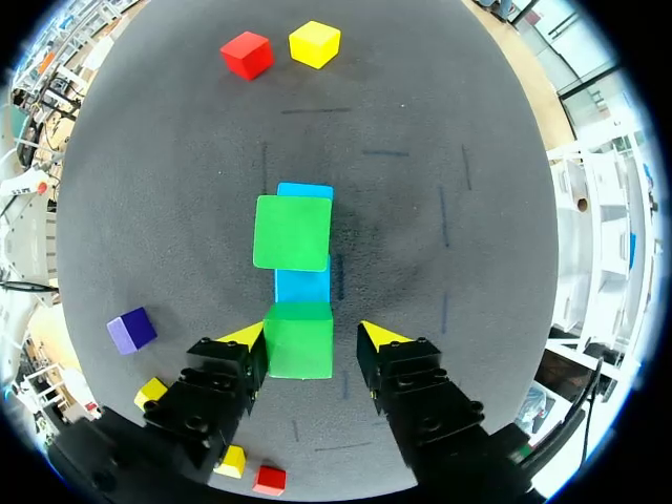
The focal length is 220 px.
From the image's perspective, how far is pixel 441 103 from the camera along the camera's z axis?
145mm

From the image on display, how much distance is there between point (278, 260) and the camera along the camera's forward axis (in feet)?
0.283

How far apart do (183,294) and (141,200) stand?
0.292 ft

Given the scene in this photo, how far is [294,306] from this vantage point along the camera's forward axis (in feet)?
0.350

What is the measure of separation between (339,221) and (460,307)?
4.67 inches

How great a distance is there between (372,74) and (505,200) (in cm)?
16.2

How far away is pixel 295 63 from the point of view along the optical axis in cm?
14.1

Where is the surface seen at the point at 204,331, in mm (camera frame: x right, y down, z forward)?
(-89, 65, 141)

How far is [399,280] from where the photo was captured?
14.6 centimetres

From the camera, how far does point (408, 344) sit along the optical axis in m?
0.079

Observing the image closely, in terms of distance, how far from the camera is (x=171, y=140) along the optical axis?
0.138 meters

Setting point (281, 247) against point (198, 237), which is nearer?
point (281, 247)

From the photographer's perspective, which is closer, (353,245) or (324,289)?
(324,289)

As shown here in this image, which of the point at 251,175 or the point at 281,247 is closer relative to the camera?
the point at 281,247

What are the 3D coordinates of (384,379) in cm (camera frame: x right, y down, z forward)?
(2.2, 4.7, 6.6)

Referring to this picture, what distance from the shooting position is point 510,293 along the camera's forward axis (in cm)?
15.0

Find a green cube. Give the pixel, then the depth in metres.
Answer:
[299,340], 0.087 metres

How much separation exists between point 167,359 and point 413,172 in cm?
25.3
